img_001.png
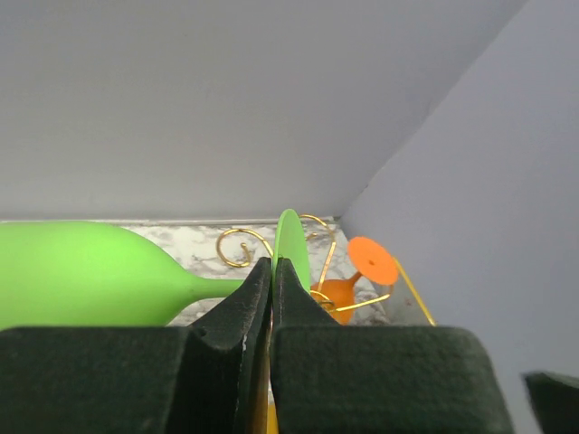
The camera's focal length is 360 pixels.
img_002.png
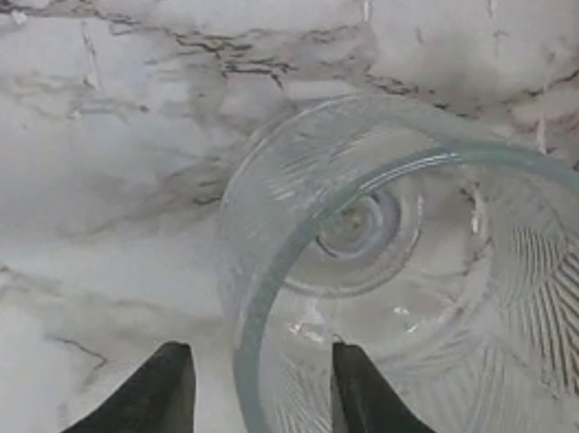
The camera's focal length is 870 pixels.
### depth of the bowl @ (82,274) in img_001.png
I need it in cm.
16.4

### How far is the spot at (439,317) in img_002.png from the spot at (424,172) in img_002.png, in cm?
4.0

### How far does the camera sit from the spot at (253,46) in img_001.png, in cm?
52.6

